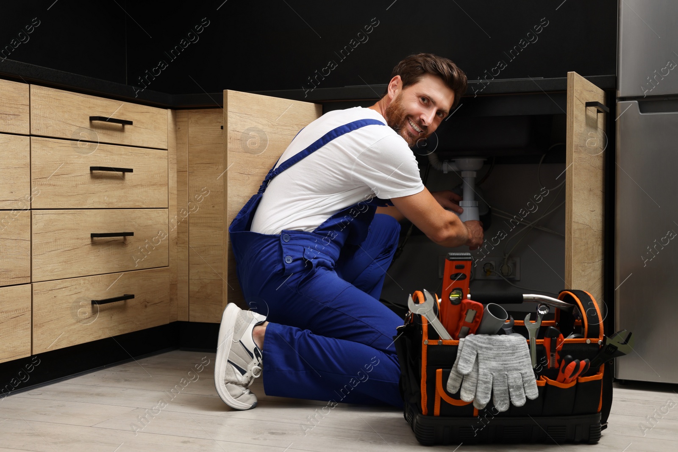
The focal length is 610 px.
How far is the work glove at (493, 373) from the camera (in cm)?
104.1
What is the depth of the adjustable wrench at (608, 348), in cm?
109.4
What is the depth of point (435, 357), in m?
1.098
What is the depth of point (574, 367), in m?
1.085
